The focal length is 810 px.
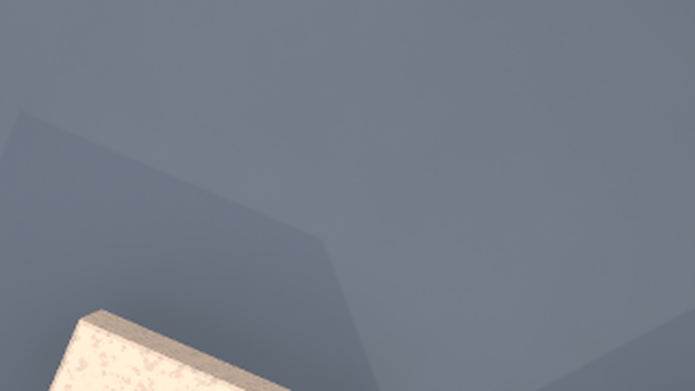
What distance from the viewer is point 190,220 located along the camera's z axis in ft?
0.63

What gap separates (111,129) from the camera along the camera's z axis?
0.19 metres

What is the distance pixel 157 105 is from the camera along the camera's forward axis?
0.630ft

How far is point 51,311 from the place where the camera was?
185 millimetres

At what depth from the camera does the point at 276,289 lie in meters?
0.19
